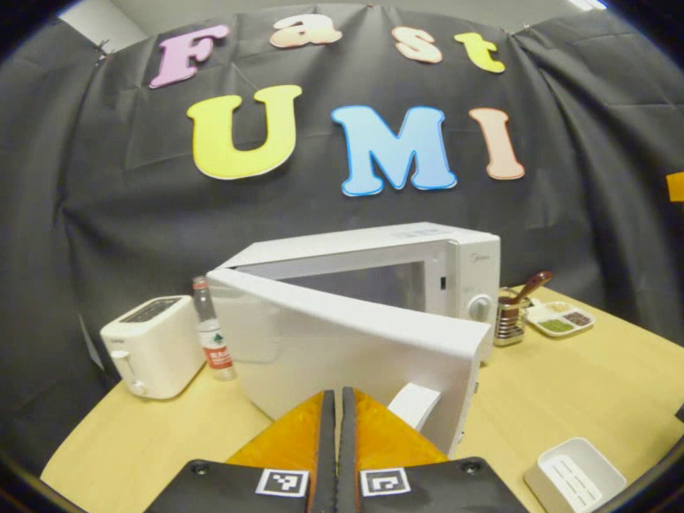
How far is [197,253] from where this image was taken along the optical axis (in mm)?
731

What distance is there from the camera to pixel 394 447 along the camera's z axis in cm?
8.1

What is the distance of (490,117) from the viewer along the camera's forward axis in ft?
2.695

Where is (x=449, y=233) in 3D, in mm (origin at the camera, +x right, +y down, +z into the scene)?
(186, -45, 461)

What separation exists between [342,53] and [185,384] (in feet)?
3.912

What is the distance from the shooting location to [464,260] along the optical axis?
40.2cm

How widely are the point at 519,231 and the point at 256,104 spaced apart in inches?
39.08

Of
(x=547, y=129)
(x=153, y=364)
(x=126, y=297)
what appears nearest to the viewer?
(x=153, y=364)

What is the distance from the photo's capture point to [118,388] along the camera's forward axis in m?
0.428

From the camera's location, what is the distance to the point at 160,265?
0.712 m

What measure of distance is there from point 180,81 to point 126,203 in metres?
0.517

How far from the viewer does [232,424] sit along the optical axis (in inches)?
14.47

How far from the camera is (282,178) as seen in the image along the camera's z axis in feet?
2.469

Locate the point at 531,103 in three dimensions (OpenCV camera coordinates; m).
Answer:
(0.810, -0.750, 0.835)

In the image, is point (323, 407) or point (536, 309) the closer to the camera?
point (323, 407)

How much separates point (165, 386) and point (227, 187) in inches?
23.42

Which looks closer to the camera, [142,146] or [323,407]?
[323,407]

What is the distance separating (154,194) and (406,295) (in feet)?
2.479

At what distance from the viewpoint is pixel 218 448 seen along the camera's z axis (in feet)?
0.998

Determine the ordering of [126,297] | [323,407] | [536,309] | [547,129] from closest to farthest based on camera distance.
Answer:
[323,407] < [536,309] < [126,297] < [547,129]

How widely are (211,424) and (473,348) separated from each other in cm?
46.8

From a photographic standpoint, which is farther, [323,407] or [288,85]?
[288,85]

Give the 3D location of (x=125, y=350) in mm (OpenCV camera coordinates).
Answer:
(-400, 194, 380)
